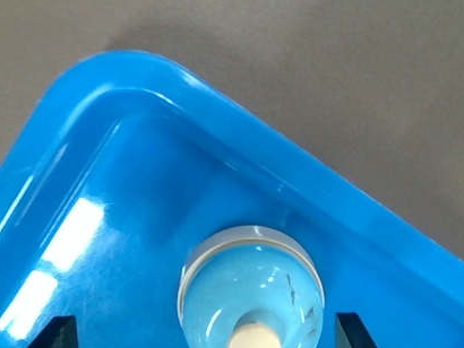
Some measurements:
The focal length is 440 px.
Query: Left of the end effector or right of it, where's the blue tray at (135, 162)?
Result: left
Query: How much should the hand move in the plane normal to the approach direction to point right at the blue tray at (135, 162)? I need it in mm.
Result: 31 left, then 57 up
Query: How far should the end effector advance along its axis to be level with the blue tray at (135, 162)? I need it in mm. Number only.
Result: 31
